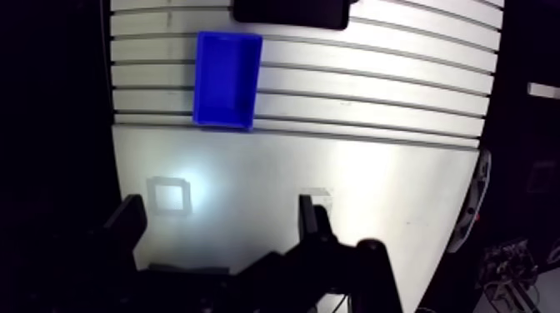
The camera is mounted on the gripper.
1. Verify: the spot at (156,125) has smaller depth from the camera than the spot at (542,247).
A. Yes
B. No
A.
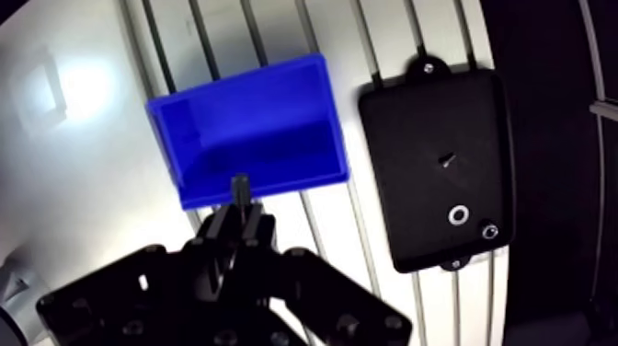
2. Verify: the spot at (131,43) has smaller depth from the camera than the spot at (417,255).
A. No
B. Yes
B.
